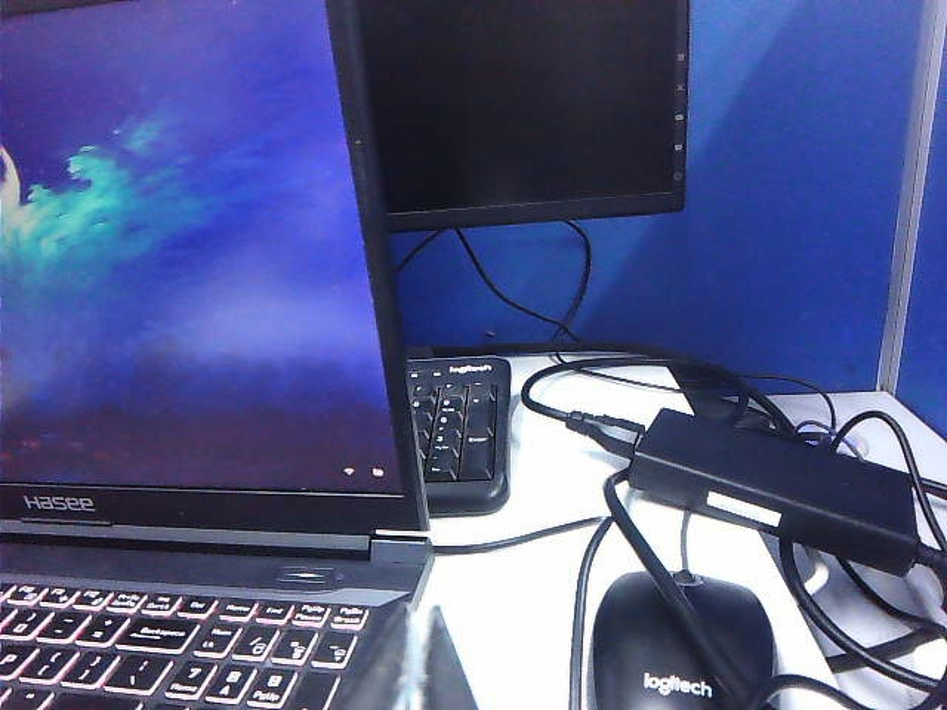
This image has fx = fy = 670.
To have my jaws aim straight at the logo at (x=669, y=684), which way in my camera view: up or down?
Down.

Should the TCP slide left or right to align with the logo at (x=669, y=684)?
Right.

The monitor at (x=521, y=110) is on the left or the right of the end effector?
Right.

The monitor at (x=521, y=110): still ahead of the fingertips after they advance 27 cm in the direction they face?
Yes.

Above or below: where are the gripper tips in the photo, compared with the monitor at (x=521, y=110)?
Below.

